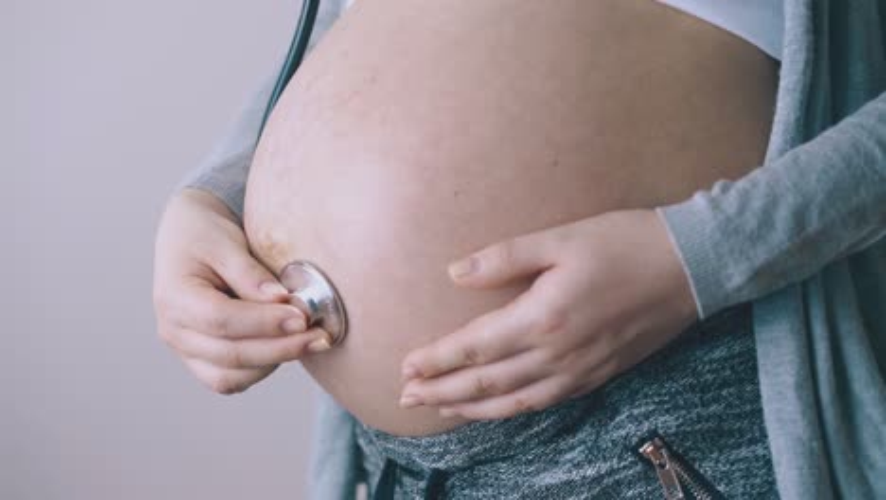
- From where this photo was taken, how far away is the stethoscope chest piece at (317, 298)? Use millimetres.
= 743
- Compute the depth of the surface at (885, 144) in camera coordinates. Use millimetres.
= 697
- In the actual world, the stethoscope chest piece at (317, 298) is how far from the surface at (337, 99)? Use millimetres.
= 104
- Please give distance of the surface at (650, 180) from the surface at (517, 178). Use millimetres.
= 63
- Guess how far the surface at (337, 99) is from the lens. Use millimetres.
= 770
